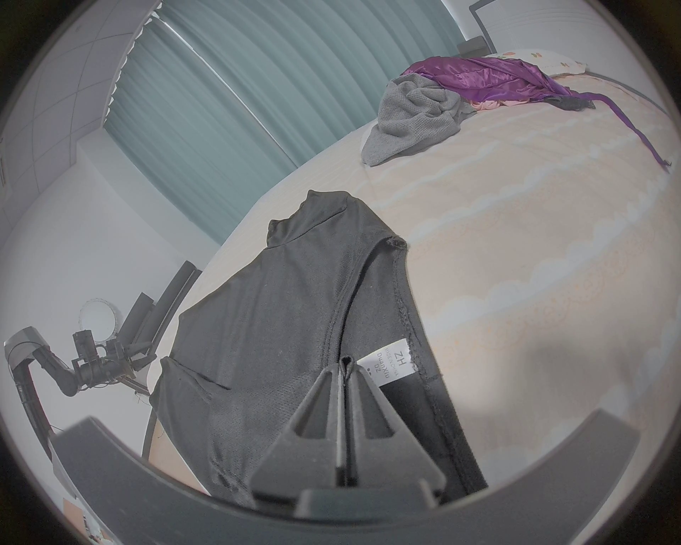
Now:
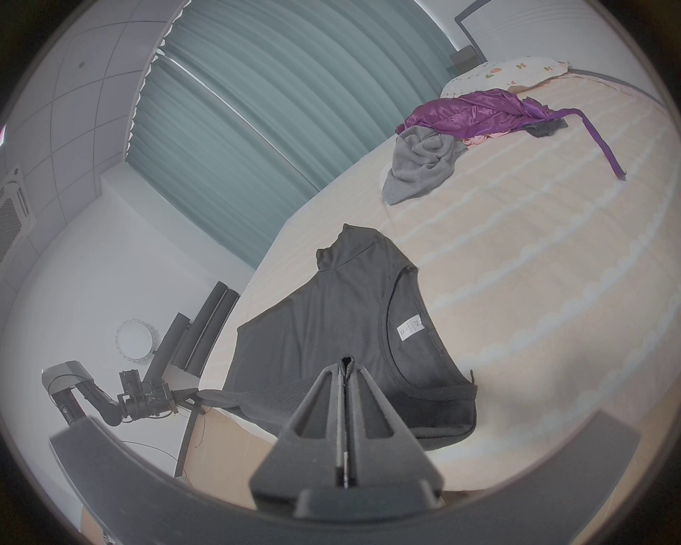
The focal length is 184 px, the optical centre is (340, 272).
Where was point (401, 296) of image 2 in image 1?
[374, 288]
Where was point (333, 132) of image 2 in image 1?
[321, 107]
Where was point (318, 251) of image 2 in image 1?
[271, 223]
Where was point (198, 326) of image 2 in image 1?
[162, 308]
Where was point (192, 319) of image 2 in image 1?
[155, 300]
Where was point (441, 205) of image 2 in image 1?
[444, 161]
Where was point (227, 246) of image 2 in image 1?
[198, 223]
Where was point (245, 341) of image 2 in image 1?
[184, 331]
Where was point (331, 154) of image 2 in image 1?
[316, 130]
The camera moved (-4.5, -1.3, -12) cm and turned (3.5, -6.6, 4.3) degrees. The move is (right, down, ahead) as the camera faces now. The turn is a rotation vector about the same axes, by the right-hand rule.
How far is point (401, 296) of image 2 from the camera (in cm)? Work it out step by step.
In image 1: (374, 288)
Lens distortion: small
With the camera's turn undone = (374, 288) rotated by (-3.5, 6.6, -4.3) degrees = (398, 297)
Shift in x = 398 - 401 = -3 px, too small to triangulate
Depth by eye: about 24.3 cm
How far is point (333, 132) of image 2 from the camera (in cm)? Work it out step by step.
In image 1: (321, 107)
Lens distortion: too large to triangulate
Depth by eye: about 130.9 cm
